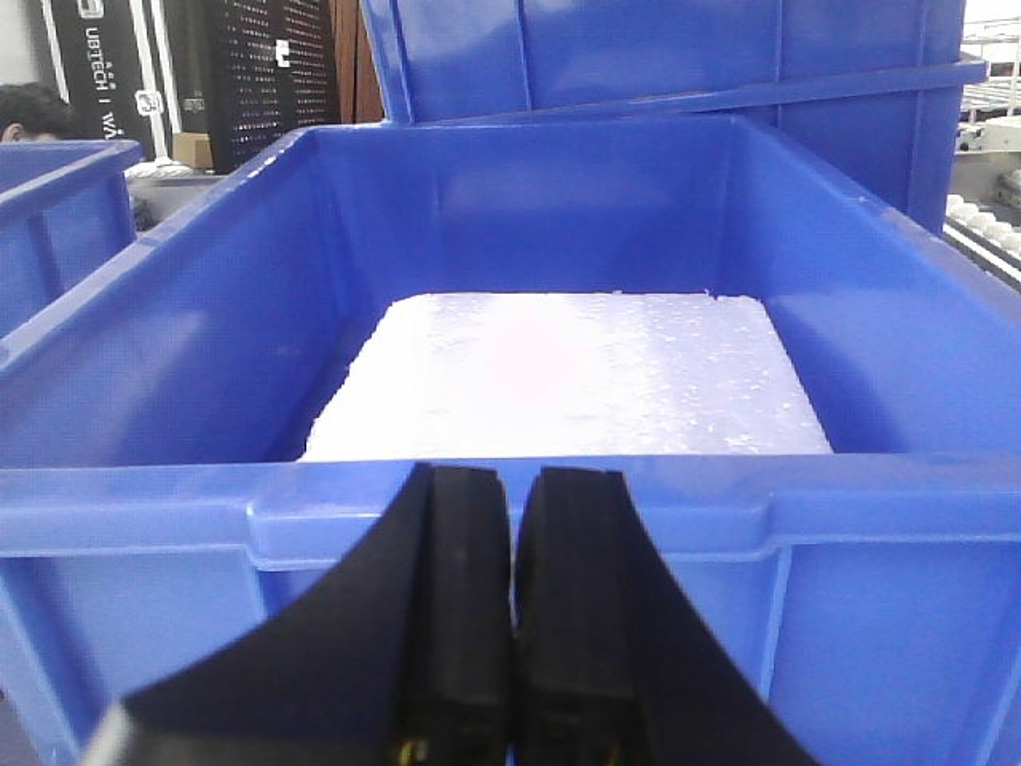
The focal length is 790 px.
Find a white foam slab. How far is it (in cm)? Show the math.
Location: (568, 375)
Edge pixels: (347, 378), (795, 370)
Apparent span = √((795 − 347)² + (378 − 370)²) = 448 px
Physical span ≈ 23.8 cm
Depth = focal length × physical span / apparent span = 790 × 23.8 / 448 = 42.0 cm
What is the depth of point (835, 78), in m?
0.578
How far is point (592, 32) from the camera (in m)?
0.582
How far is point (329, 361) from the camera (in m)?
0.588
